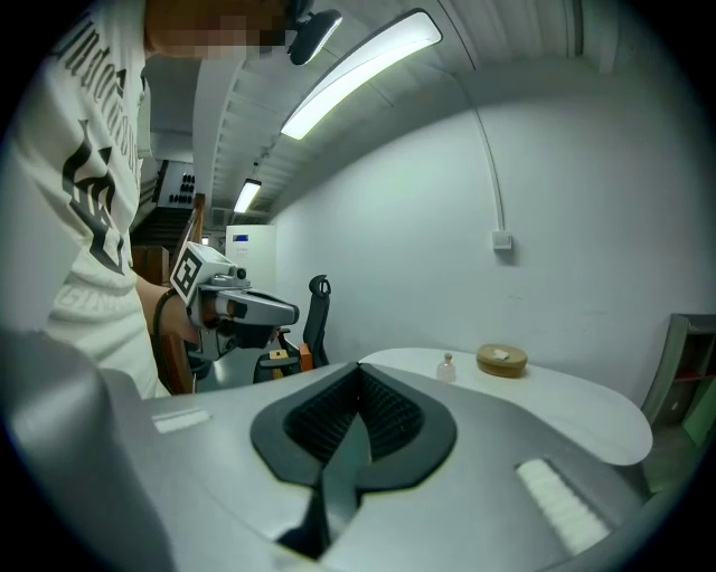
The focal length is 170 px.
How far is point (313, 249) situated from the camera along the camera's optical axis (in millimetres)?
1835

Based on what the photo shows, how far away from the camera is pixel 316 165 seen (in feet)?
5.99

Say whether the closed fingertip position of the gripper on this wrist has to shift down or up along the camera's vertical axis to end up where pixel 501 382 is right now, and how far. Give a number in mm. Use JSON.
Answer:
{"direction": "down", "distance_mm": 355}

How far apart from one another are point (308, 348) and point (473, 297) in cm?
118.9

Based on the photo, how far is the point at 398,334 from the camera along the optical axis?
1.11 meters

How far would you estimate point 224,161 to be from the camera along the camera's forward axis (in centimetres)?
156.6

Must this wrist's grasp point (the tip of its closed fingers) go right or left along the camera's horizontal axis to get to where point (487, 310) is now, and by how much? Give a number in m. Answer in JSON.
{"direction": "right", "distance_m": 0.654}

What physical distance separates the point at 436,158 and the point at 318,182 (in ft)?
4.53

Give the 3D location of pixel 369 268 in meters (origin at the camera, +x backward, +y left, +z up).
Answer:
(-1.276, -0.080, 0.102)

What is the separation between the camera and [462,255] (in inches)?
32.12

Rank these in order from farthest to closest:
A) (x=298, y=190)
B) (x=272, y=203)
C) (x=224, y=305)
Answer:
(x=272, y=203), (x=298, y=190), (x=224, y=305)

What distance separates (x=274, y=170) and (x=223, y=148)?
0.78m

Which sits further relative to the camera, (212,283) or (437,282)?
(437,282)

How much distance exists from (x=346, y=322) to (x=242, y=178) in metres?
2.63

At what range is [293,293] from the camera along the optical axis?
2238mm

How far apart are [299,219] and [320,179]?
60.8cm

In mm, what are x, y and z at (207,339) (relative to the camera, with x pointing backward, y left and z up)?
(-211, 244, -92)

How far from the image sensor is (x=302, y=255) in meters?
2.03

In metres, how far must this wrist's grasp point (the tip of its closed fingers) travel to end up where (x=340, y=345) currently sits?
1.56

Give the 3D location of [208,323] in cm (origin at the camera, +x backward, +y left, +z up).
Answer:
(-21.1, 23.7, -6.5)

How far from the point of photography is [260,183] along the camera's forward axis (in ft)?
5.87

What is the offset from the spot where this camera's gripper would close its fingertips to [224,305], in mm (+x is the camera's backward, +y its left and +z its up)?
(-98, 187, 19)

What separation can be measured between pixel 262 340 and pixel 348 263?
122.5 centimetres

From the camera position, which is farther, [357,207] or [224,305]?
[357,207]

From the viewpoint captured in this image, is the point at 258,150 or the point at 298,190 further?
the point at 298,190

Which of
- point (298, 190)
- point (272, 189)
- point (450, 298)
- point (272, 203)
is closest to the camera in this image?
point (450, 298)

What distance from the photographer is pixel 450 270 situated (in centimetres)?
86.8
